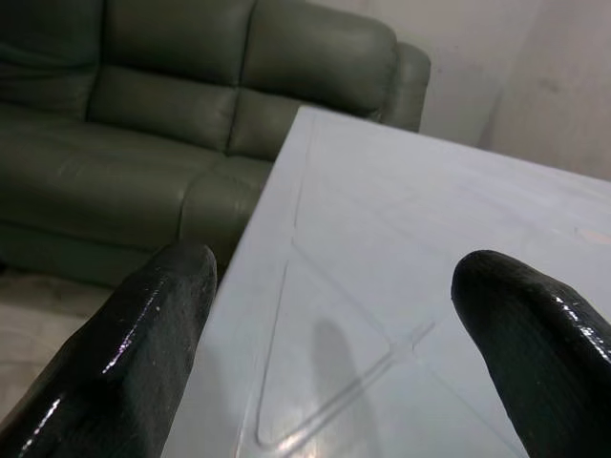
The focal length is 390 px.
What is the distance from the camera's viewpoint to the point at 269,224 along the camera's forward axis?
0.953 feet

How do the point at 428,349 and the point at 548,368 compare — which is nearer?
the point at 548,368

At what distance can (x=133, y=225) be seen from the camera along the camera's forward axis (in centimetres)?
93.6

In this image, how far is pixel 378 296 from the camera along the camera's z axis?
241 mm

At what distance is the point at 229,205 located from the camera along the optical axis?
3.104ft

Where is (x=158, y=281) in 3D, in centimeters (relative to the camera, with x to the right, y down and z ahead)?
(-2.9, 1.0, 7.3)

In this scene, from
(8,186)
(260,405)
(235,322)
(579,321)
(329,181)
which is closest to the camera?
(579,321)

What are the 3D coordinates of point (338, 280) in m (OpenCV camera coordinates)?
(0.018, 0.033, 0.247)

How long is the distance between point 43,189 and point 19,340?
37.6cm

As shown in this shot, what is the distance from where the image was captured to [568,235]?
0.437 m

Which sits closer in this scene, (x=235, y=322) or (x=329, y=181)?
(x=235, y=322)

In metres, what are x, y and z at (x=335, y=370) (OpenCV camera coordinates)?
(0.012, 0.066, 0.178)

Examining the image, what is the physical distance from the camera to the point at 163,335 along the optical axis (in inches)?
2.71

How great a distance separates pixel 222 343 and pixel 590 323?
14.4 centimetres

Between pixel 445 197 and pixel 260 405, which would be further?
pixel 445 197

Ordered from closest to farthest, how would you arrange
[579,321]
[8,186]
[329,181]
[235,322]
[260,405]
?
[579,321], [260,405], [235,322], [329,181], [8,186]

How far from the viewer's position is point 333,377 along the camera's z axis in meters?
0.175

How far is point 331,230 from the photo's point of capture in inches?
12.15

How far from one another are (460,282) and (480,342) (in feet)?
0.051

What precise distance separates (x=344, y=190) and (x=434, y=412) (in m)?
0.258

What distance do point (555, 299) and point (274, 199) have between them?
0.277m

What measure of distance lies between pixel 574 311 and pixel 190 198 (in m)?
0.934

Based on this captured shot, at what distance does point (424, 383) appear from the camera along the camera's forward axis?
0.185m
